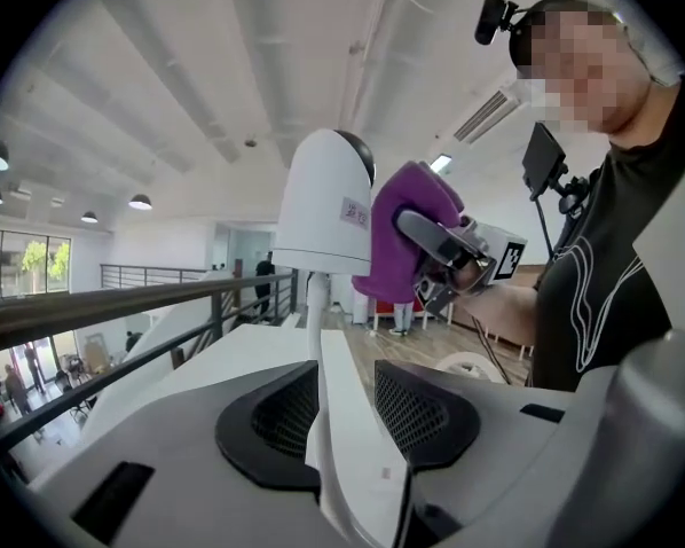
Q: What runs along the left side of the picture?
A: It is a metal railing.
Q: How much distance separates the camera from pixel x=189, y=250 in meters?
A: About 3.87m
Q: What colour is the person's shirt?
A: The shirt is black.
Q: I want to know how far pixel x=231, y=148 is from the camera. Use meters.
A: About 3.24m
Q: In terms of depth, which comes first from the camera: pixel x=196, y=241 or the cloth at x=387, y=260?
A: The cloth at x=387, y=260
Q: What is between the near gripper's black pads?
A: A thin white stem is between the pads.
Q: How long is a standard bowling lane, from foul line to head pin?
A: About 18 metres (60 feet)
